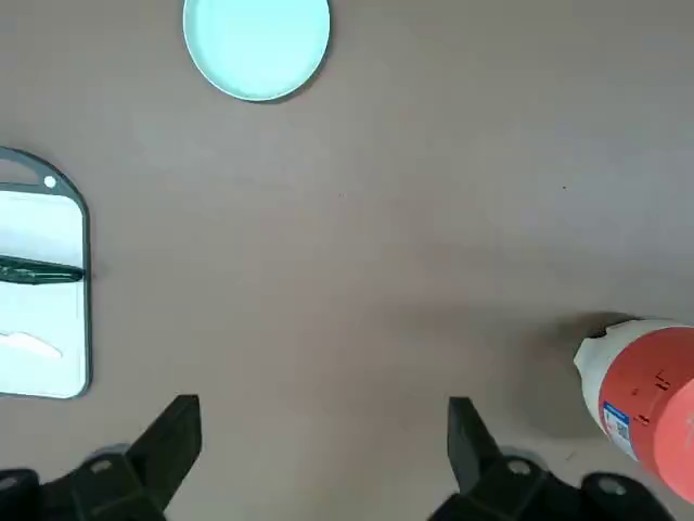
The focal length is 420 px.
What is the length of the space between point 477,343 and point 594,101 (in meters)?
0.359

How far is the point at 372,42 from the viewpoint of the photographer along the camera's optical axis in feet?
1.786

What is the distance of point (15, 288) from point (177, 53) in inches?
16.33

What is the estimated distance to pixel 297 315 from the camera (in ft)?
1.995

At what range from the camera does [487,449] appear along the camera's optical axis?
4.19 inches

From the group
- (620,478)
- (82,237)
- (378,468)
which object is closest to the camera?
(620,478)

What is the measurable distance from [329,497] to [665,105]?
730 mm

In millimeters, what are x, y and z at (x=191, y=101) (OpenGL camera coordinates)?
(-213, 223, -566)

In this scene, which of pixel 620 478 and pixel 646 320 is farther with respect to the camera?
pixel 646 320

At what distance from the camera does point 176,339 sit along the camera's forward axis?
622mm

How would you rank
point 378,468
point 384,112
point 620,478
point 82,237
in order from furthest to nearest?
point 378,468
point 82,237
point 384,112
point 620,478

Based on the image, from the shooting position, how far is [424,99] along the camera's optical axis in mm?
553

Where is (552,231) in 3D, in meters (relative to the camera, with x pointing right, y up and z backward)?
(0.279, 0.048, -0.574)

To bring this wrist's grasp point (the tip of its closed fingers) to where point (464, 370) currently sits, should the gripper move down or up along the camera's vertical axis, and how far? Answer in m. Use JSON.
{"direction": "down", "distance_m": 0.101}

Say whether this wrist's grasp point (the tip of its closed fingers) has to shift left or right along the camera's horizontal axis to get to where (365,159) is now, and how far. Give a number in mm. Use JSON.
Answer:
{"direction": "right", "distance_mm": 31}

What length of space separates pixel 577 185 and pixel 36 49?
0.751 metres

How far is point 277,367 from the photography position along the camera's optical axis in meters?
0.623

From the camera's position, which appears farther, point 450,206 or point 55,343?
point 55,343

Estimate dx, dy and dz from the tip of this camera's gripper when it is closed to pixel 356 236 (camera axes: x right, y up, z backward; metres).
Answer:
(0.018, 0.093, -0.430)

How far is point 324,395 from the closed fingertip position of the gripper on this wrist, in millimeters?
492

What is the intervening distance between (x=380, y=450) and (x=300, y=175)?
425 mm

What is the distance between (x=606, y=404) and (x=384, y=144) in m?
0.427

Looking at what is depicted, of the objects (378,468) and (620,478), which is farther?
(378,468)

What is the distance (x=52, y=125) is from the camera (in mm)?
579

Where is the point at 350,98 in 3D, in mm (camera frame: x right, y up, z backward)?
(3, 223, -557)

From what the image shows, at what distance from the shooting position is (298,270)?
0.598m

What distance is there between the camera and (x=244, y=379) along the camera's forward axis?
628 mm
